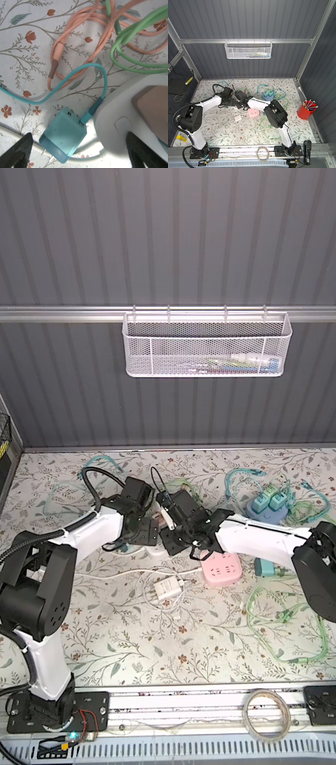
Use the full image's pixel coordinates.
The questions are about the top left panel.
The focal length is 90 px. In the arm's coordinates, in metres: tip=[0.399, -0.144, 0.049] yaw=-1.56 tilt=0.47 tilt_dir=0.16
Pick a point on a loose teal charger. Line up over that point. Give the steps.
Loose teal charger: pixel (63, 133)
Where the gripper would land: (78, 131)
Offset right in the image: about -0.017 m
Offset up in the image: about -0.003 m
Image right, in the arm's axes = (cos(yaw), sin(yaw)) = (cos(-1.56), sin(-1.56)) = (0.011, -1.000)
Image up, in the arm's axes = (-sin(yaw), cos(yaw)) = (1.000, 0.011)
Move = offset right * image right + offset up * image up = -0.017 * (0.011, -1.000) + (-0.003) * (1.000, 0.011) = (-0.003, 0.017) m
New position = tip + move = (0.399, -0.144) + (-0.003, 0.017) = (0.396, -0.127) m
Length of the move = sqrt((-0.003)^2 + 0.017^2) = 0.017 m
Lined up to begin with (within 0.02 m)? 0.017 < 0.02, so yes
